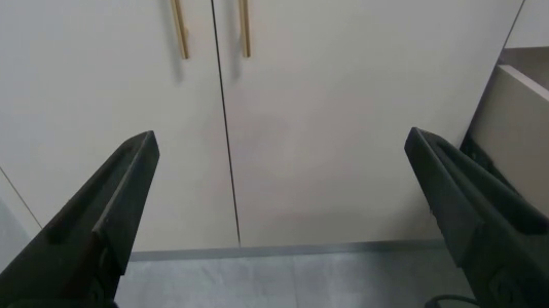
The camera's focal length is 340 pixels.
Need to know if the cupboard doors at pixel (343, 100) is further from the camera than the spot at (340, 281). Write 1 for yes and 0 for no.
0
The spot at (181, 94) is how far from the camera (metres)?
About 0.486 metres.
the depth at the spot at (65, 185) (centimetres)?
Somewhere near 58.4 centimetres.
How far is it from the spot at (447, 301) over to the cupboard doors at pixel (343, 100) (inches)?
~21.0 inches
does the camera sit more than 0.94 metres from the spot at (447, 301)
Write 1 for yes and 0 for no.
0
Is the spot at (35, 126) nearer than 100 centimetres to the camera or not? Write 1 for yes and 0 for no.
1
